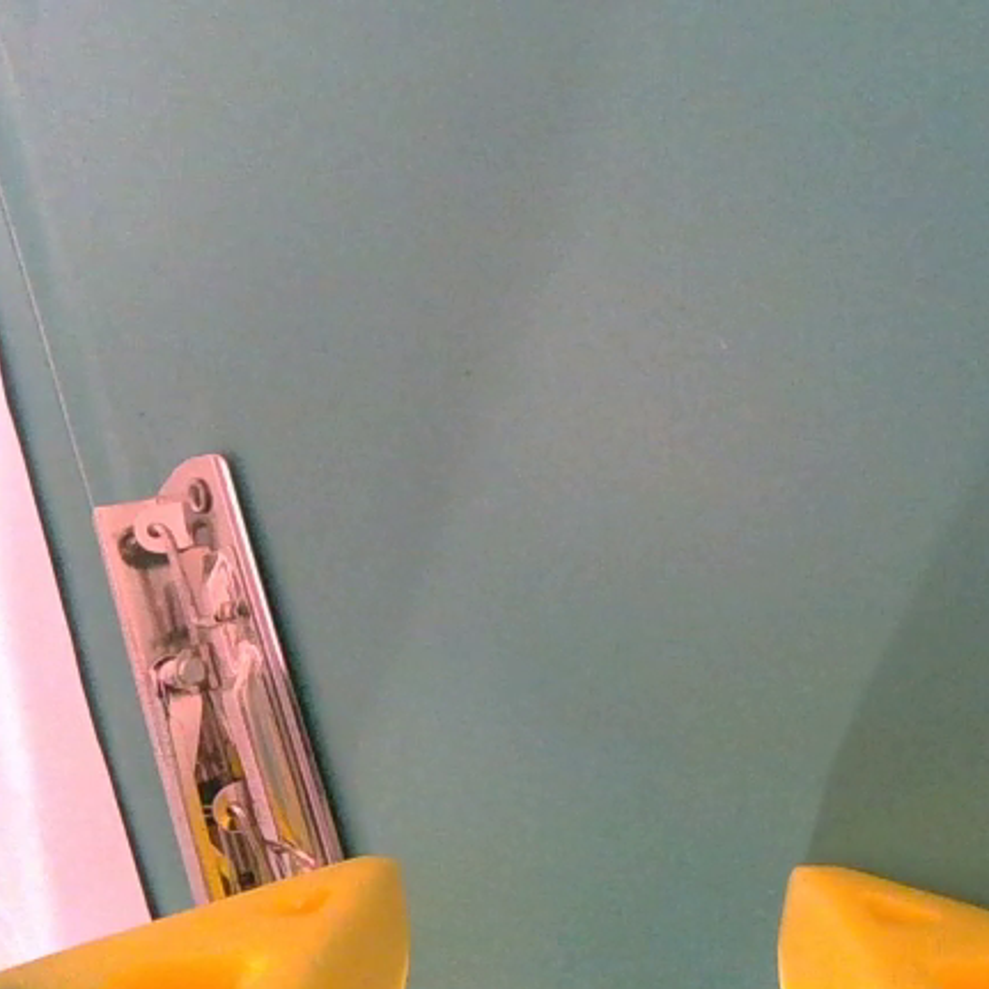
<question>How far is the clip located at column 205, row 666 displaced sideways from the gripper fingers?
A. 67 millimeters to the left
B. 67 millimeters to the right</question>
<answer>A</answer>
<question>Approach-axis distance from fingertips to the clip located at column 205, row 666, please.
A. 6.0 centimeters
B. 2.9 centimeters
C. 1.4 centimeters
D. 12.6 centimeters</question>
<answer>A</answer>
